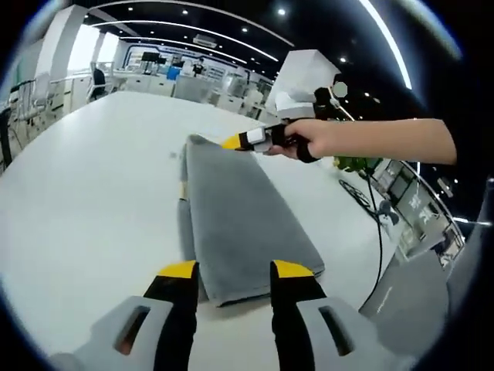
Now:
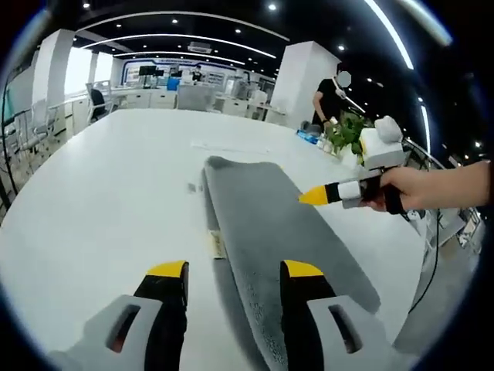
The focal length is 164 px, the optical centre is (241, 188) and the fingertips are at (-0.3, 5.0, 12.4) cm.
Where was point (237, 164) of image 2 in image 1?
[214, 144]
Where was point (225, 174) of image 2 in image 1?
[203, 151]
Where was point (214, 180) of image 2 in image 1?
[193, 154]
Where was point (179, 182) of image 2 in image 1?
[163, 159]
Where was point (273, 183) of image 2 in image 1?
[246, 170]
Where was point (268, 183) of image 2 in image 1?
[242, 169]
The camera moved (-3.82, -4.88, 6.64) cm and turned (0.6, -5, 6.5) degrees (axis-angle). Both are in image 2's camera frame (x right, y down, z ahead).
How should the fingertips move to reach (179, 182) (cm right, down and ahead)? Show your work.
Same point in image 1: (163, 159)
Lens distortion: too large to triangulate
Estimated depth: about 26.7 cm
Right of the camera: about -10.6 cm
Down from the camera: about -1.0 cm
From the fingertips = (right, down, depth) - fingertips = (-10.6, -1.0, 26.7) - (-0.3, 5.0, 12.4) = (-10.3, -6.0, 14.3) cm
If I closed now, would that point be between the fingertips? no
